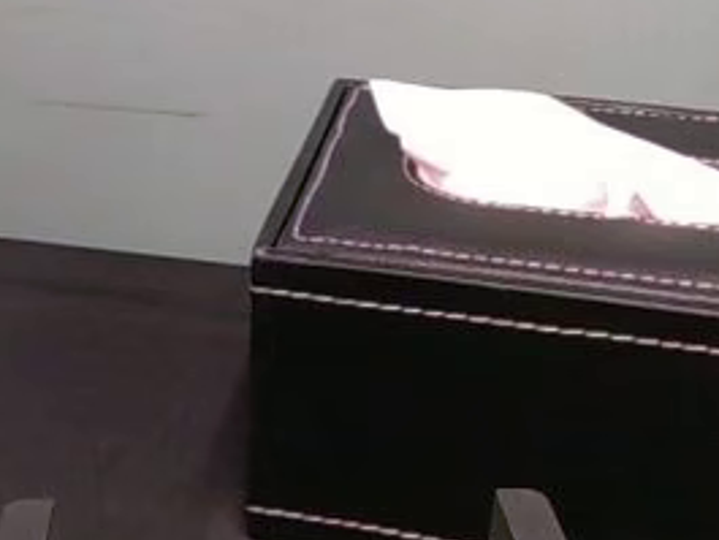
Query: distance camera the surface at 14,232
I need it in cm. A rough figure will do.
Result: 76 cm
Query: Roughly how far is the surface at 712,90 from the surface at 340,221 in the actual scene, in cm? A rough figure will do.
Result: 42 cm
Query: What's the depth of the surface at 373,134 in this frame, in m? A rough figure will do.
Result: 0.33 m
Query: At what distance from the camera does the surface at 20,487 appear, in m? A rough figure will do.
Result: 0.32 m
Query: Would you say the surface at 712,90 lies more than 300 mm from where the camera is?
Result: yes
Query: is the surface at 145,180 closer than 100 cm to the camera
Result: yes
